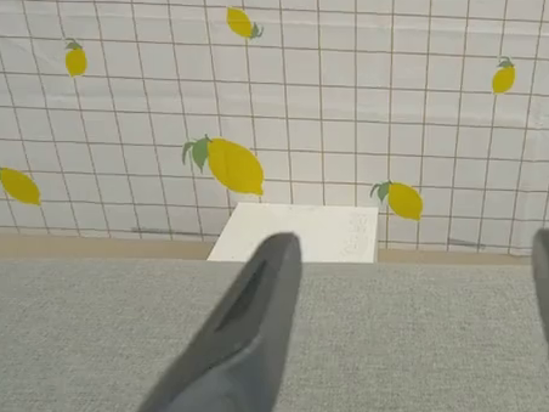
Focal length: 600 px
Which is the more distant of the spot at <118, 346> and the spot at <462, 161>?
The spot at <462, 161>
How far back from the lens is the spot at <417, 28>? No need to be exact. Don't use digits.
Seventy-seven centimetres
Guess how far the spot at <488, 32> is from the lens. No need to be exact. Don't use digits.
Seventy-six centimetres
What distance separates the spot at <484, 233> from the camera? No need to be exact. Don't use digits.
Ninety centimetres
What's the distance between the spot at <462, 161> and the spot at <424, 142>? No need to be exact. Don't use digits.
Six centimetres
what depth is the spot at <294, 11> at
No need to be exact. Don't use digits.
Seventy-nine centimetres
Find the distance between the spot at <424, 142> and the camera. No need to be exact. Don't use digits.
Eighty-five centimetres
